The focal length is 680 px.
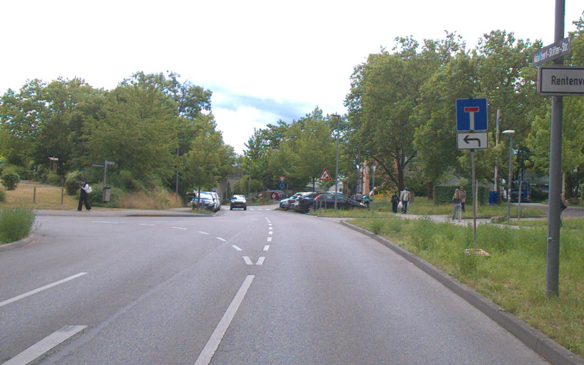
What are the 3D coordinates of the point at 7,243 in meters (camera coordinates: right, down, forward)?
(-6.23, 1.29, 15.25)

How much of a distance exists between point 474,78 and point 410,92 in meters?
18.1

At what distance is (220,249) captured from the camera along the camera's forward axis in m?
15.8

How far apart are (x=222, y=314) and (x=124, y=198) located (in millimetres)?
36250

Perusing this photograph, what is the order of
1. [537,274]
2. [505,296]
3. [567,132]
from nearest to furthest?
1. [505,296]
2. [537,274]
3. [567,132]

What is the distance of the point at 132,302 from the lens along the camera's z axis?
28.1 ft

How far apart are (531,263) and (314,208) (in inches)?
1543

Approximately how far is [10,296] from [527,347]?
649 cm

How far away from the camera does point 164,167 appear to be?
5364cm

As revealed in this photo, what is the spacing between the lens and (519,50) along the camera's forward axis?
52.6 metres

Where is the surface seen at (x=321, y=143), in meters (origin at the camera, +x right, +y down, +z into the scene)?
(2.74, -3.50, 64.15)

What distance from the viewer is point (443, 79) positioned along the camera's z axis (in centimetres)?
5275

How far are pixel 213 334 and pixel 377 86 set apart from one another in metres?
68.3

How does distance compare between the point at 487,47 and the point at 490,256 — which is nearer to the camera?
the point at 490,256

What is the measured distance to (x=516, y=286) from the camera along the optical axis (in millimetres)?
9142

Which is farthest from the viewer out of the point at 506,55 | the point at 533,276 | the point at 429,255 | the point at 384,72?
the point at 384,72

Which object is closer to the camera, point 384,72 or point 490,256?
point 490,256

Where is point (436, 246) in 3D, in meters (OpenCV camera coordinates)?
(3.01, 1.27, 13.99)

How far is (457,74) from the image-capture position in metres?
50.6

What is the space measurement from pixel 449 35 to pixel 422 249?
6265 centimetres

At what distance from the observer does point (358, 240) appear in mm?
19539

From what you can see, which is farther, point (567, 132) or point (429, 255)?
point (567, 132)

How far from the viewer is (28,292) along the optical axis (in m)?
9.31
